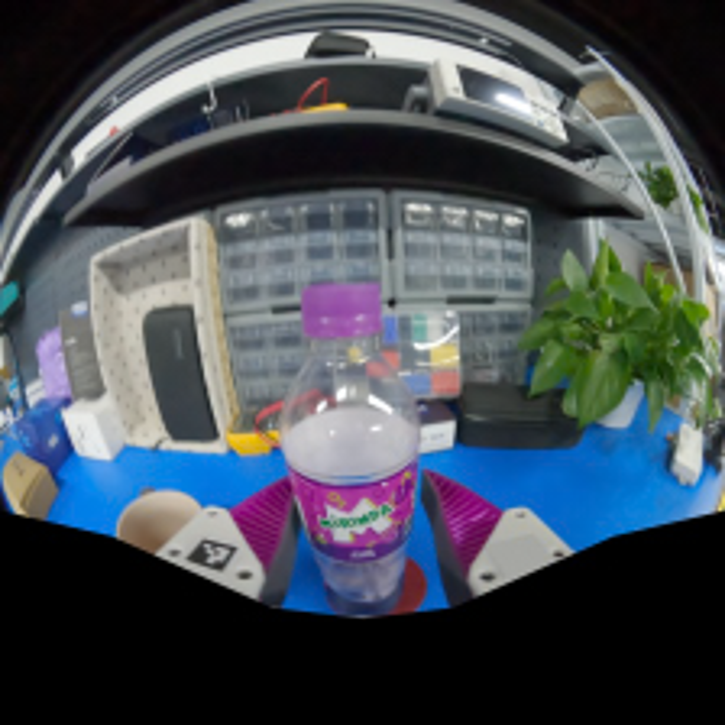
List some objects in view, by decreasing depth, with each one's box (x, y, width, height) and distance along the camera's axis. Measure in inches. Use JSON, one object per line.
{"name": "white box", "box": [418, 401, 38, 52], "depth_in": 14.6}
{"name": "black case", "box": [456, 382, 127, 68], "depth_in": 13.9}
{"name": "black case", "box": [142, 307, 75, 136], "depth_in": 13.1}
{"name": "red coaster", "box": [392, 557, 35, 58], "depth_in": 6.6}

